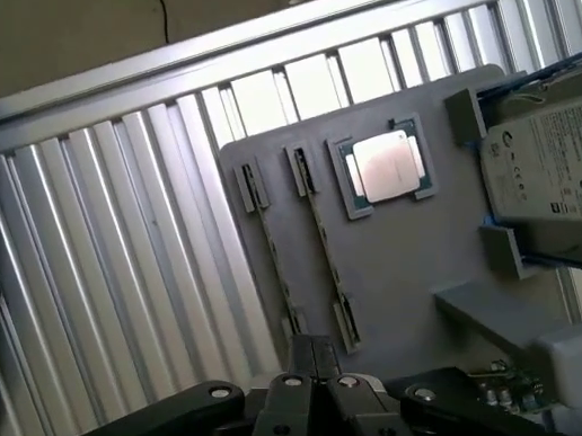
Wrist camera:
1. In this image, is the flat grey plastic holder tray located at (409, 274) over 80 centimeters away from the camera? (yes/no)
no
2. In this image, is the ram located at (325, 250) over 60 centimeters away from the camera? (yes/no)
no
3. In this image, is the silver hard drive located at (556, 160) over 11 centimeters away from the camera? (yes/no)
yes
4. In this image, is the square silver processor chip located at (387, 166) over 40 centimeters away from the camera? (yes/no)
no
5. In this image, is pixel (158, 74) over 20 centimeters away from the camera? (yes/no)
yes
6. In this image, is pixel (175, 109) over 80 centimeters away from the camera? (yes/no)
no
